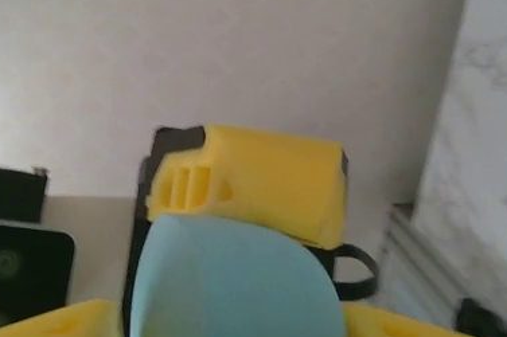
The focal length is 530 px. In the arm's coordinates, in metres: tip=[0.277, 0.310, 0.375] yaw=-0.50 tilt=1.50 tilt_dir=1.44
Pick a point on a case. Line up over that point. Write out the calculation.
Case: at (238, 320)
Going straight down, the gripper lands at: (232, 318)
Offset right in the picture: about 0.019 m
Offset up in the picture: about -0.008 m
Picture right, in the arm's axes = (cos(yaw), sin(yaw)) = (cos(-0.50), sin(-0.50)) = (0.878, -0.479)
Picture up, in the arm's axes = (-sin(yaw), cos(yaw)) = (0.479, 0.878)
Move = offset right * picture right + offset up * picture up = 0.019 * (0.878, -0.479) + (-0.008) * (0.479, 0.878) = (0.013, -0.016) m
Target = tip + move = (0.277, 0.310) + (0.013, -0.016) = (0.290, 0.294) m
Distance to move = sqrt(0.013^2 + (-0.016)^2) = 0.021 m
Lined up already (within 0.02 m)? 0.021 >= 0.02, so no
